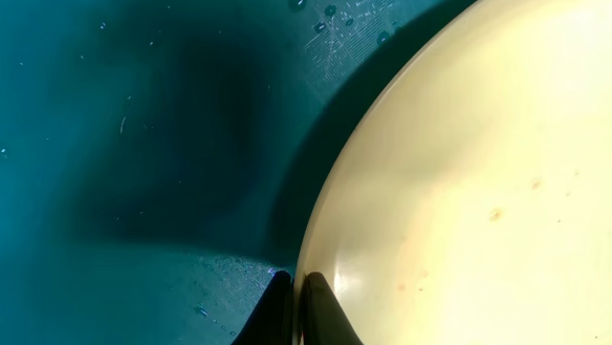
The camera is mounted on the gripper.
Operator: I want to know how far the tray at (x=464, y=189) is from the camera. Report lengths in meters.
Robot: Roughly 0.104 metres from the viewpoint.
Operator: how far apart the tray at (x=464, y=189) and the plate at (x=485, y=189)
Report lengths in meters.
Robot: ~0.007 metres
Operator: The point at (x=13, y=274) is how far from the point at (x=339, y=236), in meters?
Robot: I get 0.093 metres.
Operator: Tell which is farther away: the plate at (x=485, y=189) or the point at (x=260, y=5).
Robot: the plate at (x=485, y=189)
Operator: Depth of the point at (x=86, y=159) from the viewer, in meters?
Robot: It's 0.088 metres away.
Operator: Between the point at (x=260, y=5) and the point at (x=253, y=152), what's the distance, in meters?
Robot: Looks like 0.037 metres.
